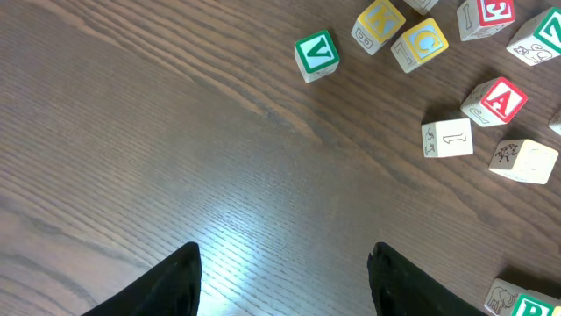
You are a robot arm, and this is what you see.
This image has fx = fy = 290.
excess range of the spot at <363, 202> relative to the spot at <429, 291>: 20.8 centimeters.
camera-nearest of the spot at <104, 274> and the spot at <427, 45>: The spot at <427, 45>.
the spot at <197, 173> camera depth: 27.7 centimeters.
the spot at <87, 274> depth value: 28.2 centimeters.
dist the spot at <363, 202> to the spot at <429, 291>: 21.3 centimeters.
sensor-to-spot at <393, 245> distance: 26.9 centimeters.
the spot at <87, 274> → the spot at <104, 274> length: 1.8 centimeters.
